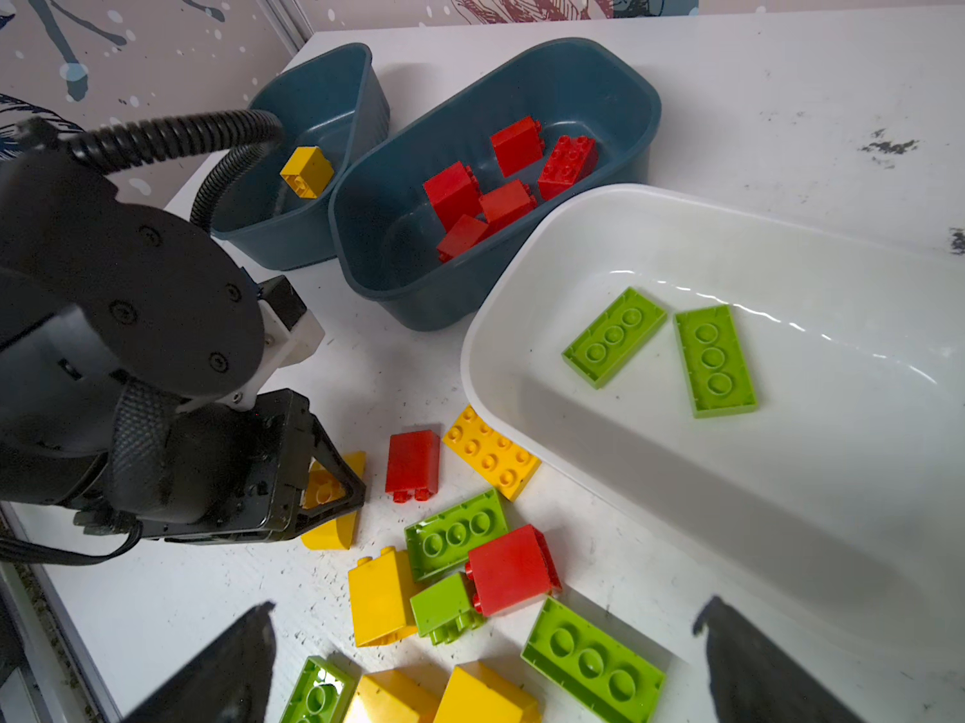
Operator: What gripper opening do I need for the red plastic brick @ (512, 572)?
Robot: 4.2cm.
